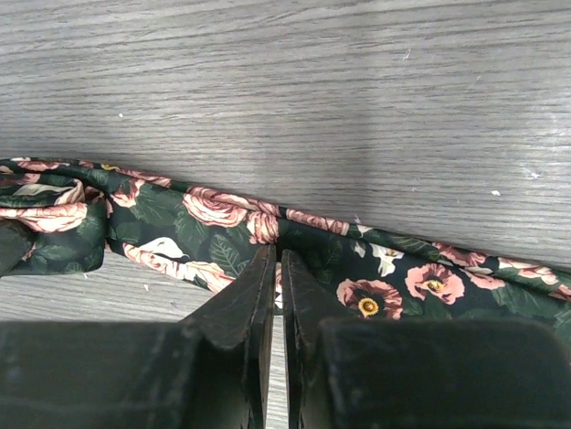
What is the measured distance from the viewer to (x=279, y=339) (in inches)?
6.78

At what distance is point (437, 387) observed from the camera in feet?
0.101

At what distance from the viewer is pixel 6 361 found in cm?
3.2

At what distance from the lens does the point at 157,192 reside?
0.151m

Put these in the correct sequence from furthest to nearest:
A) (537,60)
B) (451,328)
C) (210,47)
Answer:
(210,47) > (537,60) > (451,328)

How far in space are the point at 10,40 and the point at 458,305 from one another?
0.634ft

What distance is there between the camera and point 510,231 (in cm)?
12.7

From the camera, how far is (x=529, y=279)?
0.405 ft

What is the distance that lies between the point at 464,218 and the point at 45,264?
0.510 ft

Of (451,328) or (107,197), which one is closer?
(451,328)

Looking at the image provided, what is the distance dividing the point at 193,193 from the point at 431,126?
87 millimetres

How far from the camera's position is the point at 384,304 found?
0.438 feet

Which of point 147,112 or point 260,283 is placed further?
point 147,112

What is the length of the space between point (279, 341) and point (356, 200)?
0.075 metres

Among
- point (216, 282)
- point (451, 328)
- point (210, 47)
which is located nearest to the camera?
point (451, 328)

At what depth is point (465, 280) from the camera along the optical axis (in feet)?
0.406

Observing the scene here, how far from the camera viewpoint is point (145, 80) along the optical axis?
5.69 inches

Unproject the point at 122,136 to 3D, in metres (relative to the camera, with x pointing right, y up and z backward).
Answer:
(-0.065, 0.031, -0.156)

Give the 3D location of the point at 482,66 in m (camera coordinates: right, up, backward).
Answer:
(0.057, 0.043, -0.113)

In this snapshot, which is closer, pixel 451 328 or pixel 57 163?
pixel 451 328

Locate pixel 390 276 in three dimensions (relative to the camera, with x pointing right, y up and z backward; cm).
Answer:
(3.5, -2.1, -13.1)

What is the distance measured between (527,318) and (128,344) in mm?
126

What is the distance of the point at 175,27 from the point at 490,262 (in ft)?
0.428
